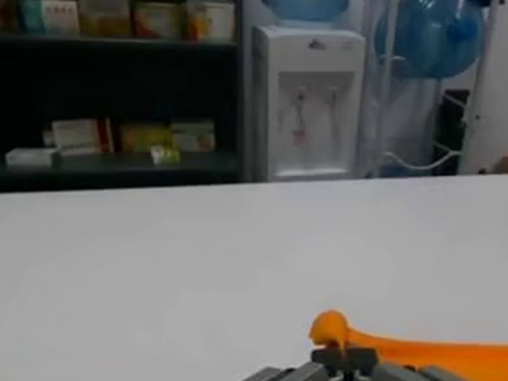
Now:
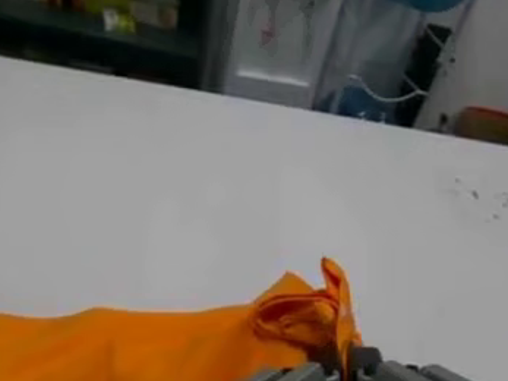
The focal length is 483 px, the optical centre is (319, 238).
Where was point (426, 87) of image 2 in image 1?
[458, 147]
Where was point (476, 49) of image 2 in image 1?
[496, 102]
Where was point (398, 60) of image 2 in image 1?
[425, 130]
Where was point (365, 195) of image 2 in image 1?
[439, 243]
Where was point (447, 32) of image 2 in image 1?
[465, 94]
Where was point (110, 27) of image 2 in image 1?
[157, 160]
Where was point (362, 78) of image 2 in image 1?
[394, 153]
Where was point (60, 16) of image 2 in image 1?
[113, 162]
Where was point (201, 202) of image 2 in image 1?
[284, 279]
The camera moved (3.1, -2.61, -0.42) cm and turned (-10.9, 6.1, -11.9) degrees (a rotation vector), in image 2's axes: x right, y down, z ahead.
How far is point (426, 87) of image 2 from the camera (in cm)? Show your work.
In image 1: (458, 147)
Lens distortion: small
Corrected for the turn = (458, 147) rotated by (10.9, -6.1, 11.9) degrees = (435, 78)
Parallax in x = 435 − 426 = 9 px, too small to triangulate
Depth by eye ≈ 178.4 cm
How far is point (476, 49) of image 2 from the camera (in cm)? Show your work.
In image 1: (496, 102)
Lens distortion: small
Corrected for the turn = (496, 102) rotated by (10.9, -6.1, 11.9) degrees = (484, 41)
Parallax in x = 484 − 476 = 8 px, too small to triangulate
Depth by eye ≈ 200.6 cm
